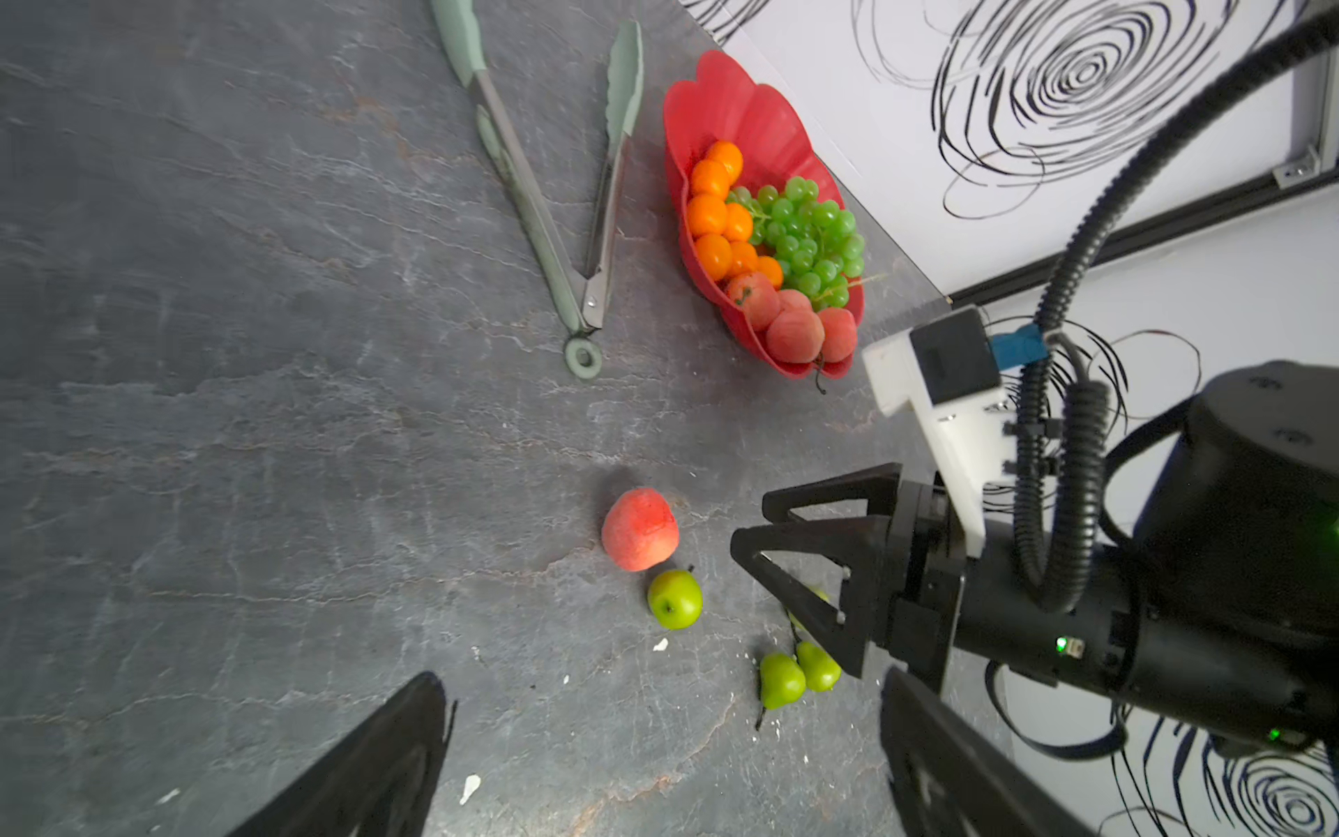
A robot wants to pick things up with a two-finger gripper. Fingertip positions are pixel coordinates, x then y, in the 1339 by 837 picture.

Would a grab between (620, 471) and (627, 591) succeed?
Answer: Yes

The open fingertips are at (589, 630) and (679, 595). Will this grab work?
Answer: No

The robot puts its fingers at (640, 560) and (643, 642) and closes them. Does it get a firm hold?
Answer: No

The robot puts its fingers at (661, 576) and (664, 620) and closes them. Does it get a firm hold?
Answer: No

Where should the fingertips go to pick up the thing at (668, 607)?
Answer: [[662, 559], [663, 638]]

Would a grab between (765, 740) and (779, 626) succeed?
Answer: Yes

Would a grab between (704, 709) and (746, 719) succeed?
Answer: No

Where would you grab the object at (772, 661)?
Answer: [[764, 730], [773, 631]]

